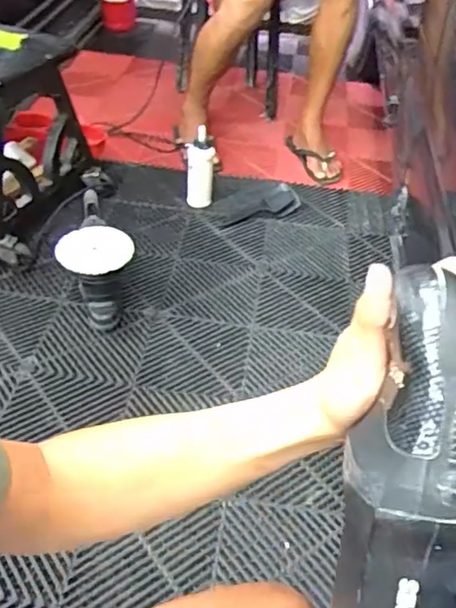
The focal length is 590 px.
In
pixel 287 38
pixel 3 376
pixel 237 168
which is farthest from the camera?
pixel 287 38

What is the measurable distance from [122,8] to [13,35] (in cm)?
150.6

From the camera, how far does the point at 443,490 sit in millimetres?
269

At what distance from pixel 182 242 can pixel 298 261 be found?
287 mm

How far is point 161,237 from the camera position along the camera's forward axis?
1.446 m

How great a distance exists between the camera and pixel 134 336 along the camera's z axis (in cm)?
116.0

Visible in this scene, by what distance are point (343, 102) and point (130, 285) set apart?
1279 millimetres

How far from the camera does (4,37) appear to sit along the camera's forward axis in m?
1.333

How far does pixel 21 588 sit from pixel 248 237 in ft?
3.018

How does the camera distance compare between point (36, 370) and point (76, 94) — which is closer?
point (36, 370)

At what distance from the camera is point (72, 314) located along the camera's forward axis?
118.7cm

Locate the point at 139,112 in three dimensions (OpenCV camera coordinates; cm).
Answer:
(-30.4, -65.6, 207.6)

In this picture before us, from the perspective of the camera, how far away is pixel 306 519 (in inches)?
34.23

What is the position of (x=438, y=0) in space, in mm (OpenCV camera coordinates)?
(581, -837, 1686)

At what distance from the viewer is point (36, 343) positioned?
1.122m

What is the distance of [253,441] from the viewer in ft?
1.259

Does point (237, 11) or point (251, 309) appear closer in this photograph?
point (251, 309)

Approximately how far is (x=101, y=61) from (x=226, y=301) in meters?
1.422

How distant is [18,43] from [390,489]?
134.4 centimetres

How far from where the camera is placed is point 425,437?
270 millimetres

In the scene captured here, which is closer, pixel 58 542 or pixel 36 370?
pixel 58 542

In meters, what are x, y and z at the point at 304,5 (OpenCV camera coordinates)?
(0.215, -0.841, 1.722)

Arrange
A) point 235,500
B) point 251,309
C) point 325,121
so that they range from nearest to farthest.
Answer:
point 235,500 → point 251,309 → point 325,121
